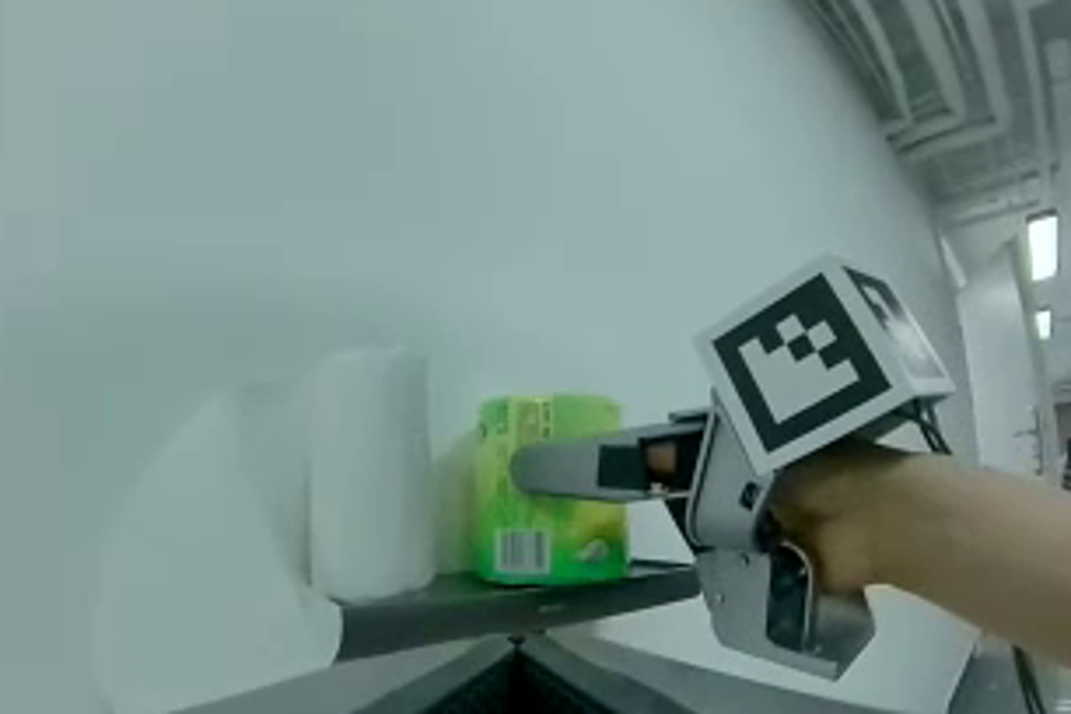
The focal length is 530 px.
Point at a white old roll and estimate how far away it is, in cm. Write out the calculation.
Pixel: (372, 495)
Edges: (309, 476), (428, 476)
Apparent span = 428 - 309 = 119 px
True span: about 5.4 cm
Distance from the camera = focal length * true span / apparent span = 530 * 5.4 / 119 = 24.1 cm
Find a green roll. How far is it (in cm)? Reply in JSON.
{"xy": [526, 540], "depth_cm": 26.8}
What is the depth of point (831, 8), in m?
1.483
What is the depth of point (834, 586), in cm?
20.7
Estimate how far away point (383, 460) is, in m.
0.228
